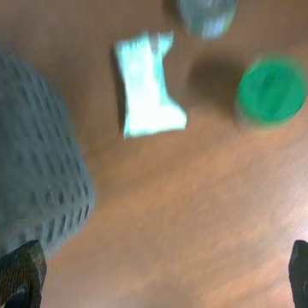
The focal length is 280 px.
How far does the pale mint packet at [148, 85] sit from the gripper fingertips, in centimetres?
28.0 centimetres
